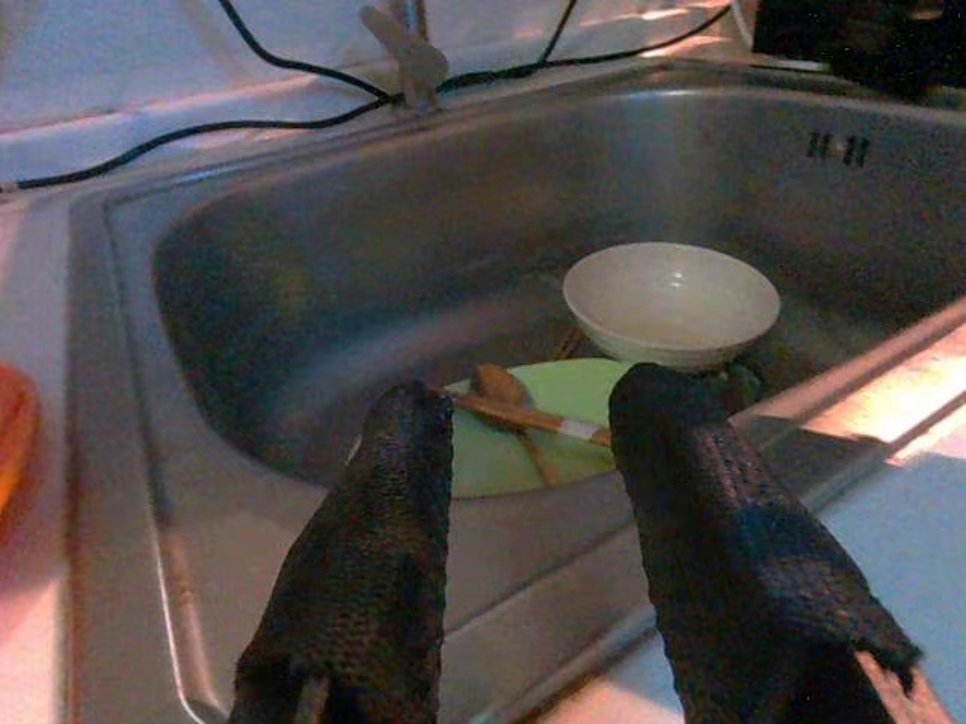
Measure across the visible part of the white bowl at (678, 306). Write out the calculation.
Physical span ≈ 15.9 cm
Opposite edges: (563, 287), (773, 323)
Apparent span = √((773 − 563)² + (323 − 287)²) = 213 px
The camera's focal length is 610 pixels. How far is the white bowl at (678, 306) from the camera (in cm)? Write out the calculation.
Depth = focal length × physical span ÷ apparent span = 610 × 15.9 ÷ 213 = 45.5 cm
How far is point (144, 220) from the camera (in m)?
0.357
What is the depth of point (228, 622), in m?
0.127
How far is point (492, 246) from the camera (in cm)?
52.3
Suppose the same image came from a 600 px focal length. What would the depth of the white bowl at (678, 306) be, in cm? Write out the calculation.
Depth = focal length × physical span ÷ apparent span = 600 × 15.9 ÷ 213 = 44.8 cm
